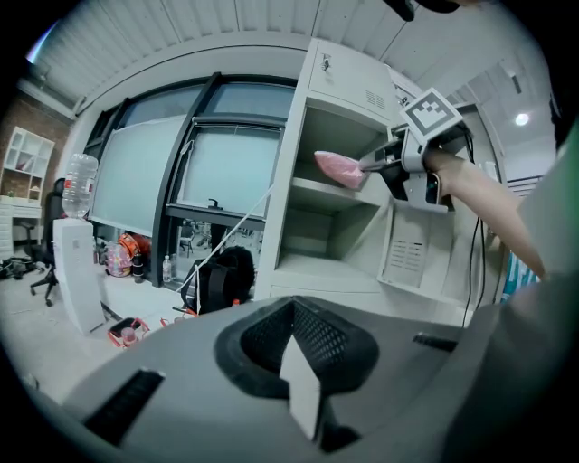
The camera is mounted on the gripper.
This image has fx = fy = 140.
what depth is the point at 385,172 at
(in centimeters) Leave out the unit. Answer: 20.5
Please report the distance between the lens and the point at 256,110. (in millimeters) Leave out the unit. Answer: 1008
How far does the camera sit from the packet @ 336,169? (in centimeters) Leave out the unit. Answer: 26.4
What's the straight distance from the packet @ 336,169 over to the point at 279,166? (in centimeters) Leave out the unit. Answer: 12.0
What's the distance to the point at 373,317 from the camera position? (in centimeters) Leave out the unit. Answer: 6.9
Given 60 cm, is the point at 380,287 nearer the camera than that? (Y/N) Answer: Y
